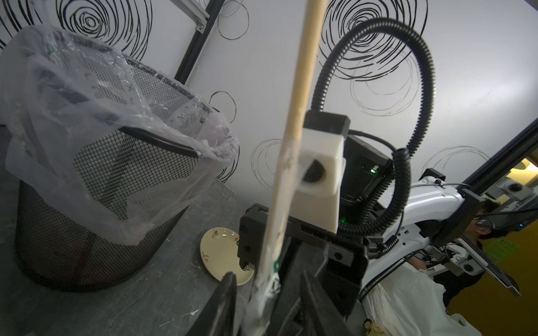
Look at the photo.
Measured only along the gripper's pointing direction, how far away from the fingertips is the small pale plate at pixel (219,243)? Report lengths in inches. Roughly is fine. Digits only. Answer: 11
Give the horizontal offset in the image from the fingertips to the small pale plate. Report lengths in inches. Roughly is fine. Digits only. Use signs: + is right. Answer: -5
